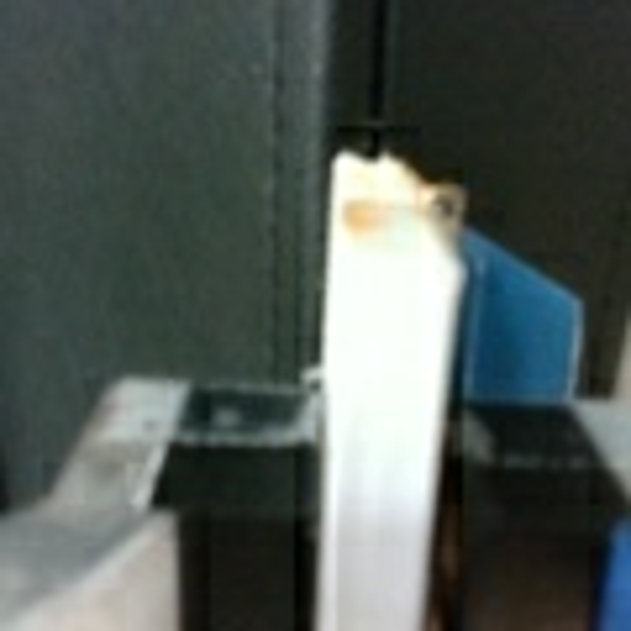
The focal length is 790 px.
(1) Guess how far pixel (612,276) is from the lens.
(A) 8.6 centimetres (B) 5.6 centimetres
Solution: (A) 8.6 centimetres
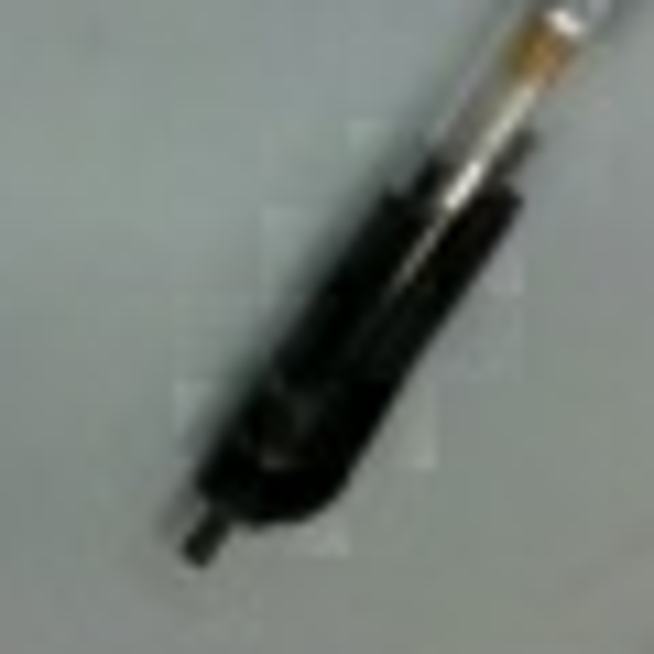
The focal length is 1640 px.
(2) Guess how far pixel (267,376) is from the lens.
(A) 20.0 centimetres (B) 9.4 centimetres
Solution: (A) 20.0 centimetres
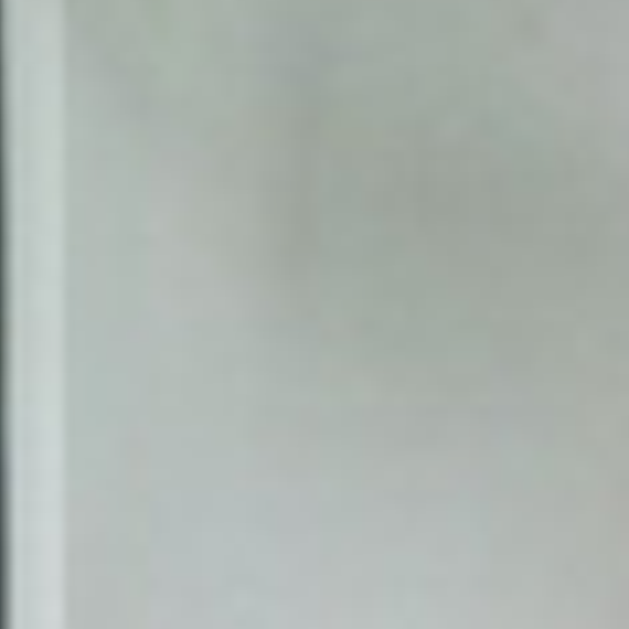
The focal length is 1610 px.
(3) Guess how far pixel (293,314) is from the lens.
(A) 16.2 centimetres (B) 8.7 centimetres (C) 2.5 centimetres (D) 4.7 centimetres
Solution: (A) 16.2 centimetres
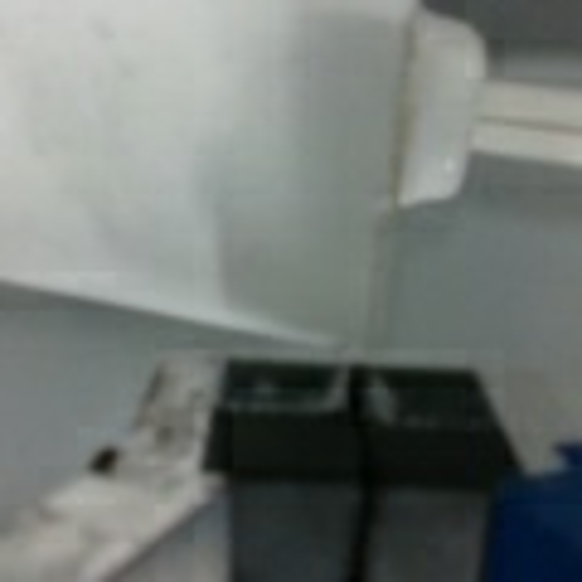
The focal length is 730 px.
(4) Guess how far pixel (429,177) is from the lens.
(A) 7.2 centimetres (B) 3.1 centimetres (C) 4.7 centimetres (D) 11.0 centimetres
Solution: (A) 7.2 centimetres
